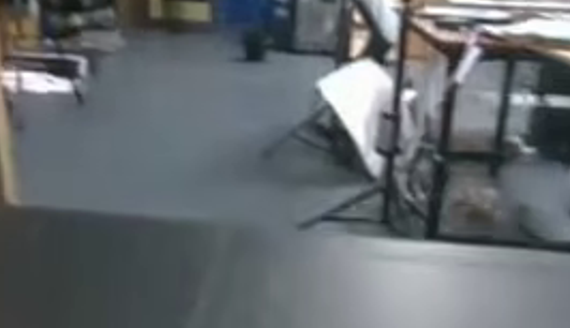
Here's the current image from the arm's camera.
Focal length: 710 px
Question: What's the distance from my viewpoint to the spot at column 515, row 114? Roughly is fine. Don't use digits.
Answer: four hundred centimetres

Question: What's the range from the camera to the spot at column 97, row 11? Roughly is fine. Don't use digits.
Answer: six hundred five centimetres

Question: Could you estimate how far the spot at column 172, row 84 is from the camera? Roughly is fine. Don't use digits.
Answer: four hundred eighty-four centimetres

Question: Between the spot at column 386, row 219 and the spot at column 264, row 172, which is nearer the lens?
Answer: the spot at column 386, row 219

